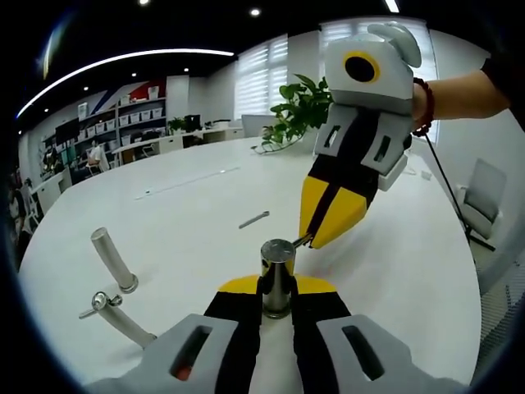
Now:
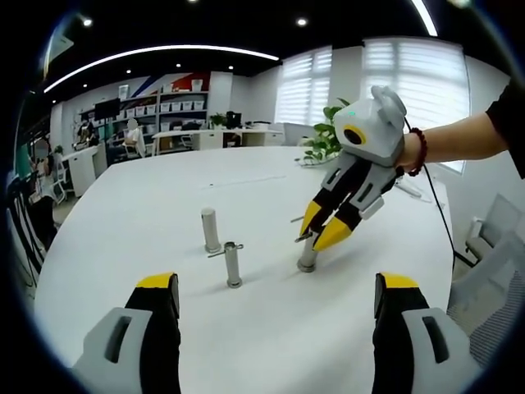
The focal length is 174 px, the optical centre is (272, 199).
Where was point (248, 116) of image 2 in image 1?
[208, 116]
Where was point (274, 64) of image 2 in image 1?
[230, 60]
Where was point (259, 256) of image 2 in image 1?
[188, 294]
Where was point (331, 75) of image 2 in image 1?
[288, 63]
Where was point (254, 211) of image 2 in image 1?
[191, 218]
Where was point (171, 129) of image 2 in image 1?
[132, 142]
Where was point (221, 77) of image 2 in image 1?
[178, 81]
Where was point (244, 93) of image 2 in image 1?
[201, 95]
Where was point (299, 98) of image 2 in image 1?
[257, 90]
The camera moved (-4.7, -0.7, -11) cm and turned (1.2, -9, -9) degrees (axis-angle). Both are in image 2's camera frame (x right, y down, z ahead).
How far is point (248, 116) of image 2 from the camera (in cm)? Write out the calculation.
Same point in image 1: (208, 116)
Lens distortion: too large to triangulate
Depth ≈ 524.4 cm
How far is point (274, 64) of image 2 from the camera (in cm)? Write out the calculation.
Same point in image 1: (230, 60)
Lens distortion: too large to triangulate
Depth ≈ 381.0 cm
